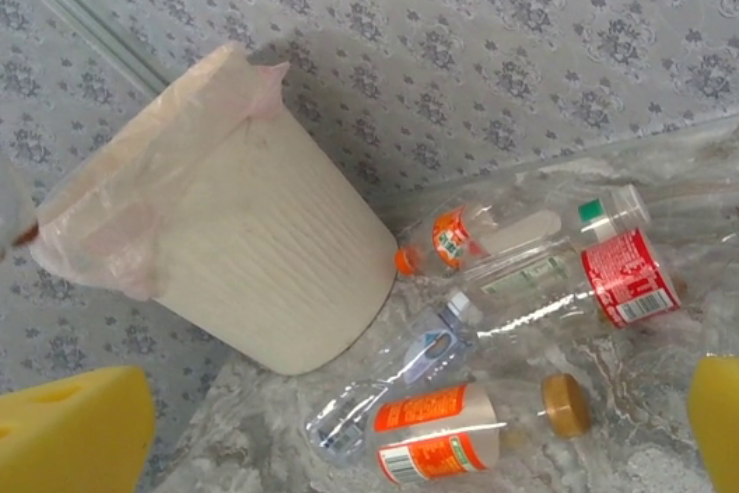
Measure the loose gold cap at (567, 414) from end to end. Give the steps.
True size ≈ 3.9 cm
Edges: (562, 375), (571, 437)
Size in the image = √((571 - 562)² + (437 - 375)²) = 63 px
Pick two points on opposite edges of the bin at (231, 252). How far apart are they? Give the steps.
True size ≈ 37.0 cm
Edges: (127, 123), (336, 356)
Size in the image = √((336 - 127)² + (356 - 123)²) = 313 px
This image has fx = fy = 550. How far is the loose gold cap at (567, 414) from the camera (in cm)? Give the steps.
Depth = focal length × true size / size in the image = 550 × 3.9 / 63 = 34.0 cm
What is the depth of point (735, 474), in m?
0.082
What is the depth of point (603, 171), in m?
0.545
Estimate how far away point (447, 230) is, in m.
0.545
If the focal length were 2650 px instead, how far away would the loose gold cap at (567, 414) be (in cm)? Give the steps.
Depth = focal length × true size / size in the image = 2650 × 3.9 / 63 = 164.0 cm
